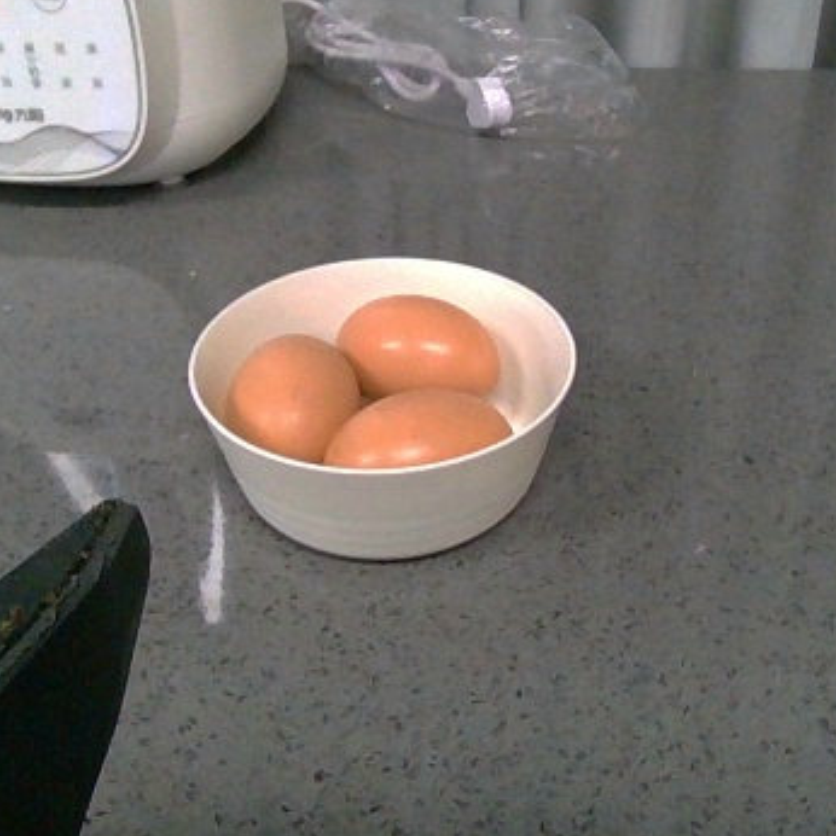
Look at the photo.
(1) how wide the white bowl is? [cm] Number only.
Solution: 10.7
(2) how far away is the white bowl from the camera in this shot
[cm] Number only.
Solution: 26.0
